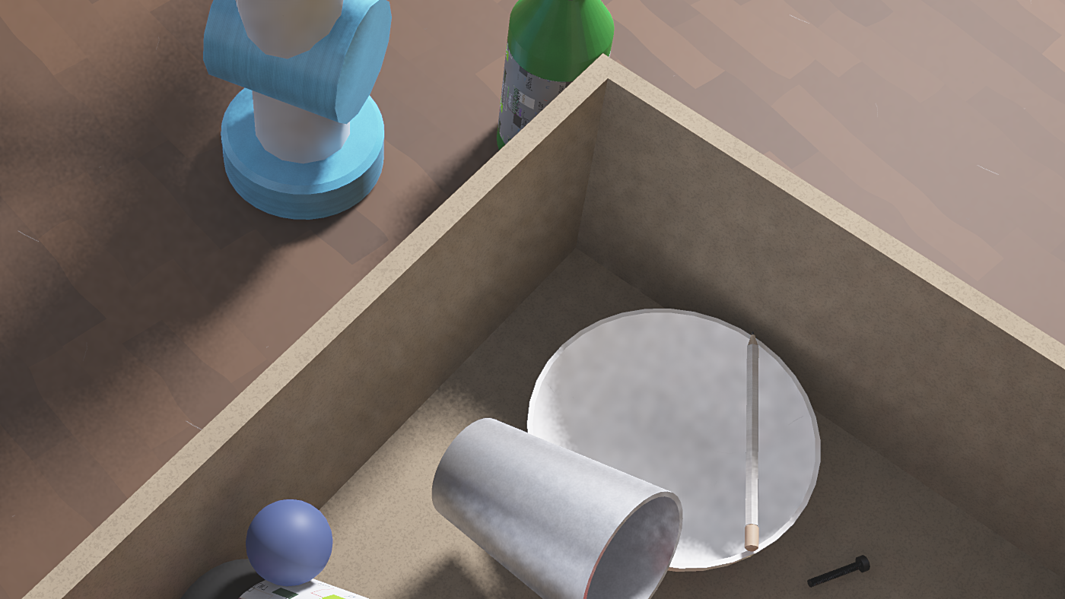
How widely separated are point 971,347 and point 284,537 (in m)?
0.379

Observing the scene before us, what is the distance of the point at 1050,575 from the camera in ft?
3.166

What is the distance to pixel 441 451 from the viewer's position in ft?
3.200

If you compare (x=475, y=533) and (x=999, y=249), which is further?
(x=999, y=249)

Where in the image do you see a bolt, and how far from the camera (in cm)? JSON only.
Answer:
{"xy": [859, 565], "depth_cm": 95.1}

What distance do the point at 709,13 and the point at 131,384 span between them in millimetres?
503

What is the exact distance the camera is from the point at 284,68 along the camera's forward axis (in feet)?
3.150

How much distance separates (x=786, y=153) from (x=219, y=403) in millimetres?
426

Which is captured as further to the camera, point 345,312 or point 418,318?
point 418,318

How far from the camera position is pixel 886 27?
120.7 cm

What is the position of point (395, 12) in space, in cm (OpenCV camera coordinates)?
(-9.8, -20.6, 117.3)

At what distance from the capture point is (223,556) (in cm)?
86.3

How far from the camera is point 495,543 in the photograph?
85.1 cm

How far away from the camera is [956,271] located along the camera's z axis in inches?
42.82

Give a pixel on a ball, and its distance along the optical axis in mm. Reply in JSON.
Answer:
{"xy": [289, 543], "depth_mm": 791}

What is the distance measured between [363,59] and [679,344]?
25.9 centimetres

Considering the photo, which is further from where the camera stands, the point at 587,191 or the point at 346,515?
the point at 587,191

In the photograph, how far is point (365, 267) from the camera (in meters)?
1.048

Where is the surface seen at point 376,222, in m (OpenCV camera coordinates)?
(-0.102, -0.051, 1.068)
